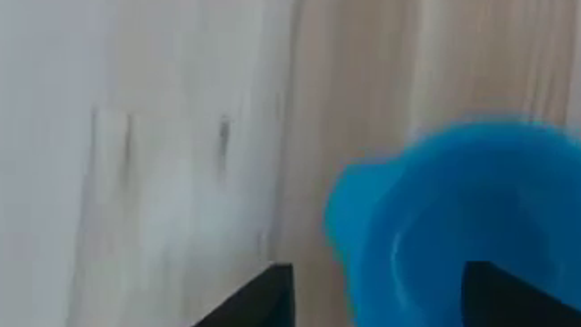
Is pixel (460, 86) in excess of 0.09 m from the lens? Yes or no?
Yes.

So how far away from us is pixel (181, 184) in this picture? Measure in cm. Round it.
16 cm.

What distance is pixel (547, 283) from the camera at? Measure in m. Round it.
Looks like 0.14 m.

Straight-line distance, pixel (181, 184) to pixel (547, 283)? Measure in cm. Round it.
Straight line: 10 cm.

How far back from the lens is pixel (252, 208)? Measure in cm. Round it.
That's 16 cm.

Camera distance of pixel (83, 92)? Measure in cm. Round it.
That's 17 cm.

